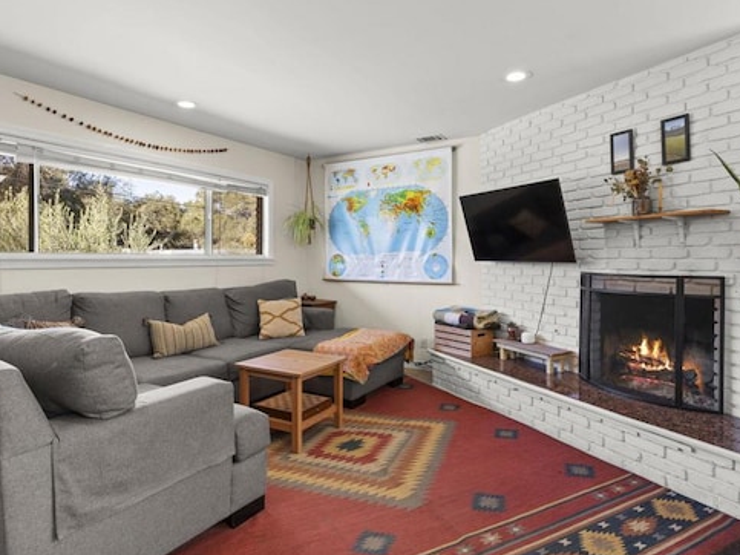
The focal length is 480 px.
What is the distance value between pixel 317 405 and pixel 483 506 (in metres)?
1.34

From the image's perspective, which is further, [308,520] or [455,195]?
[455,195]

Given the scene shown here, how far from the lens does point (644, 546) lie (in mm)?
2003

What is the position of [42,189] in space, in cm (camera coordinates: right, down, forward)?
(-235, -63, 337)

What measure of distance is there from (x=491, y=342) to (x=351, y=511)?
7.13 ft

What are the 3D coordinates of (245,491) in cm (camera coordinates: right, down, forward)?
(-55, 94, 215)

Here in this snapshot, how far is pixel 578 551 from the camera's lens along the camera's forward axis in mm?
1972

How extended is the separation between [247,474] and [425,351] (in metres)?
2.92

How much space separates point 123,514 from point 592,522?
1930 mm

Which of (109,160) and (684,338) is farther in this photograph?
(109,160)

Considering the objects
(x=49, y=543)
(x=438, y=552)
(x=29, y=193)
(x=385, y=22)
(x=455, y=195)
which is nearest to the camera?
(x=49, y=543)

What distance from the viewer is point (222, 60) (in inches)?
110

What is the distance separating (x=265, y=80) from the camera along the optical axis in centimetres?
310

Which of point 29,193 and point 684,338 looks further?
point 29,193

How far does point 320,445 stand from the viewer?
301 centimetres

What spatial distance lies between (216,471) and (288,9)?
211cm

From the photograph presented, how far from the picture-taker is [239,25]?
2.37 m

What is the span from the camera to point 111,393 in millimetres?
1584

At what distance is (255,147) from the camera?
16.1 feet

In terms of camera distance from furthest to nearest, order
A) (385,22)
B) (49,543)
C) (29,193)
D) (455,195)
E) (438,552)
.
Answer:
(455,195), (29,193), (385,22), (438,552), (49,543)

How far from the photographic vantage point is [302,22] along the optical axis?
7.67ft

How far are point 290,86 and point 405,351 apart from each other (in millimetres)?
2482

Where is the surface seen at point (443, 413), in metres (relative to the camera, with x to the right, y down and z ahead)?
(0.55, 1.01, 3.61)
